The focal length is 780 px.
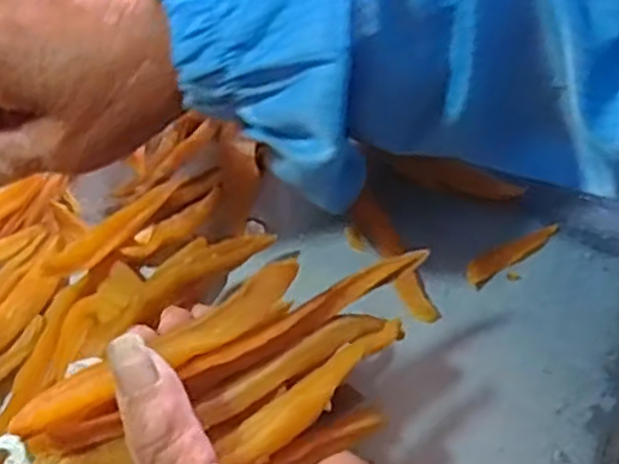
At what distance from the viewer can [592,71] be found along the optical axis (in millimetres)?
301

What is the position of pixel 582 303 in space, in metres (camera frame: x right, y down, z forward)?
(0.131, 0.035, 0.374)

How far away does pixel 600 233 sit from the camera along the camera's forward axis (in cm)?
39.4

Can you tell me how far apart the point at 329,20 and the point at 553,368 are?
188 mm

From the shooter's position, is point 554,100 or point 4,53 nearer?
point 4,53

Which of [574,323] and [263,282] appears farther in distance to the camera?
[574,323]

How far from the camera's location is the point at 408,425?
1.127ft

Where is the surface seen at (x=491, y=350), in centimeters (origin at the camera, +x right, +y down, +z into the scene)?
(8.5, 5.6, 36.2)

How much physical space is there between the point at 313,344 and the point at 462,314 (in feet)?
0.34

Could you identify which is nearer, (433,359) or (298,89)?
(298,89)

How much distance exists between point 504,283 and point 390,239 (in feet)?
0.20

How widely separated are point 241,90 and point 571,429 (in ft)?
0.67

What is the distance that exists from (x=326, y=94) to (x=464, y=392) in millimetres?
153

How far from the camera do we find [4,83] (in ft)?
1.00

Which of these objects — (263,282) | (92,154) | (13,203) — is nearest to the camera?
(263,282)

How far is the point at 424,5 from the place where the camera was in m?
0.31

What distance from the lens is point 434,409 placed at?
347mm

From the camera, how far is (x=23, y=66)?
30.4 cm

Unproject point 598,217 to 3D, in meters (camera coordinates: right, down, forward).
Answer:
(0.146, -0.007, 0.397)

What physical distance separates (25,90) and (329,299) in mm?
143

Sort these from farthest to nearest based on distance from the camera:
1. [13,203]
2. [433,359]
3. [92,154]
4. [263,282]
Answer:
[13,203] → [433,359] → [92,154] → [263,282]

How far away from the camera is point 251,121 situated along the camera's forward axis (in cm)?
31.3

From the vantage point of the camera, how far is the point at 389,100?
0.33m
